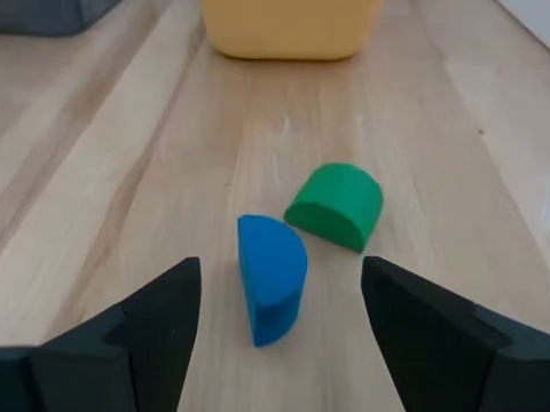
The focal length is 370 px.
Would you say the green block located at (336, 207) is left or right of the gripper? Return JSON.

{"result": "right"}

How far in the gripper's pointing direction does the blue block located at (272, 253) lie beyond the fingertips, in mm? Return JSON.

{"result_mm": 15}

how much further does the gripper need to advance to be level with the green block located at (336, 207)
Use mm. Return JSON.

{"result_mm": 47}

